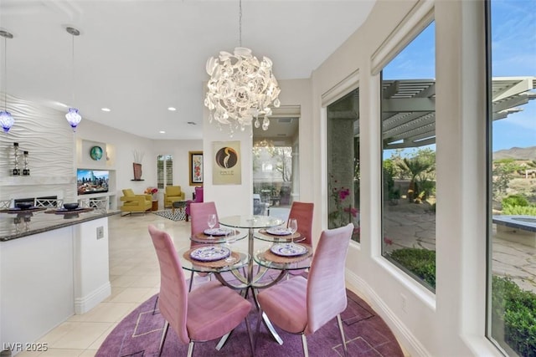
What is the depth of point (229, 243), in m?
2.160
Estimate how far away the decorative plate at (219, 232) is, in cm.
246.5
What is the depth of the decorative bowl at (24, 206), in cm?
328.2
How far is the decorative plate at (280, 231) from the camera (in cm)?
249.7
